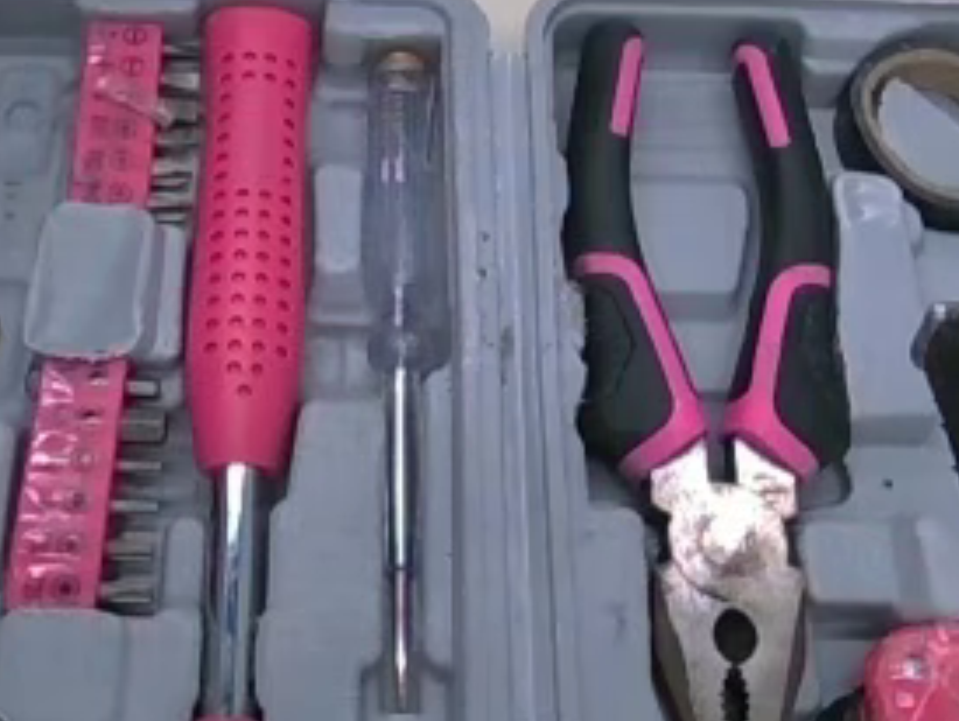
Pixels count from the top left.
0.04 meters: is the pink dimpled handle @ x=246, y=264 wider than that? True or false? false
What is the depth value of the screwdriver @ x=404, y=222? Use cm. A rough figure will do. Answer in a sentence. The camera sees the screwdriver @ x=404, y=222 at a depth of 27 centimeters.
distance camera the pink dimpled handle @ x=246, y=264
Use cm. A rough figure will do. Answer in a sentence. The pink dimpled handle @ x=246, y=264 lies at roughly 26 centimeters from the camera.
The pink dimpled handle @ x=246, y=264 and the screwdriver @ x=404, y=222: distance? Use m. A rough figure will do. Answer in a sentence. The 3D distance between the pink dimpled handle @ x=246, y=264 and the screwdriver @ x=404, y=222 comes to 0.03 meters.
